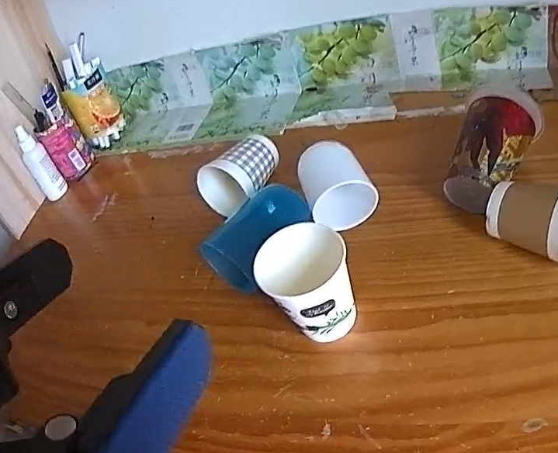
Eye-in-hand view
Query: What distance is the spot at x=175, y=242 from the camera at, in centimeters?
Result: 56.3cm
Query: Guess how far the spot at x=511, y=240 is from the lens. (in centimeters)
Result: 38.2cm
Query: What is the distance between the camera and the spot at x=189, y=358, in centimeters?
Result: 11.4cm
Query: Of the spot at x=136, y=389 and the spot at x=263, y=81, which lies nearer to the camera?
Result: the spot at x=136, y=389
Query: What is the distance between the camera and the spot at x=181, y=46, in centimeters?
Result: 71.1cm
